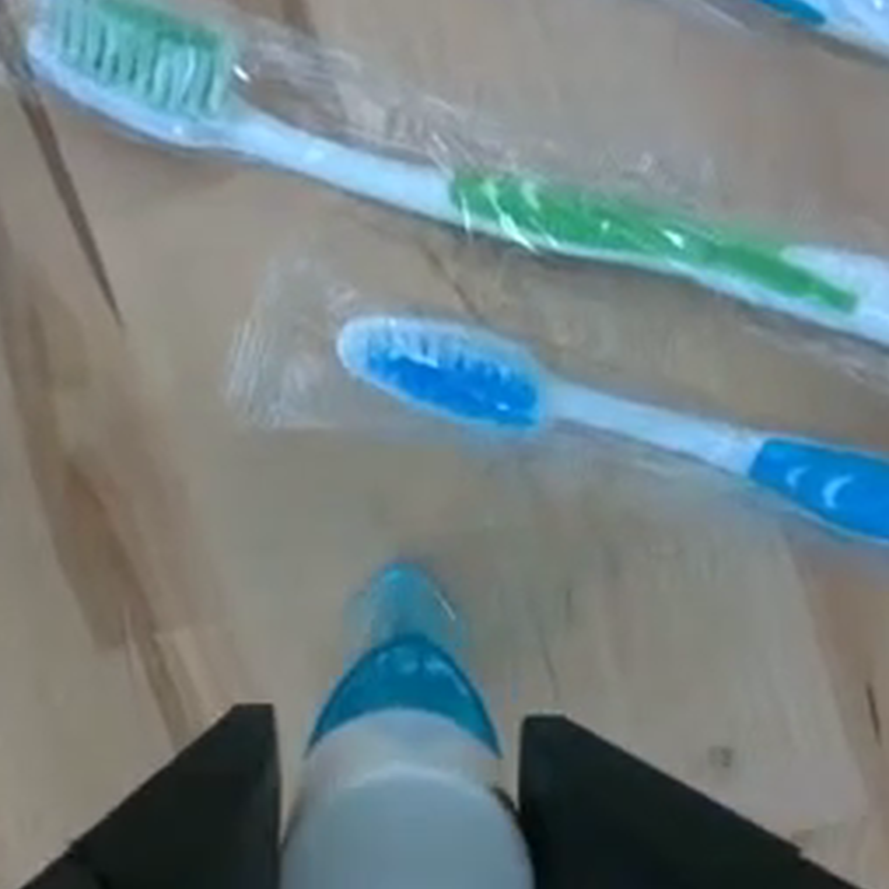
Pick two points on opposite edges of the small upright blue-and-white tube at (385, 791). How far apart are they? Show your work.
Physical size ≈ 1.7 cm
Edge pixels: (299, 791), (498, 791)
Size in the image = 498 - 299 = 199 px
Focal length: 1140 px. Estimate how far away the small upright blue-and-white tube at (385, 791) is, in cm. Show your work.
Depth = focal length · physical size / size in the image = 1140 · 1.7 / 199 = 9.7 cm
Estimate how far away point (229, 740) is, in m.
0.098
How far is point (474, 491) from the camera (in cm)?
18.5
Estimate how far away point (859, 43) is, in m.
0.171
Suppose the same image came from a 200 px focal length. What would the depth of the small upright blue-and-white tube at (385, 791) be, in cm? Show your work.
Depth = focal length · physical size / size in the image = 200 · 1.7 / 199 = 1.7 cm
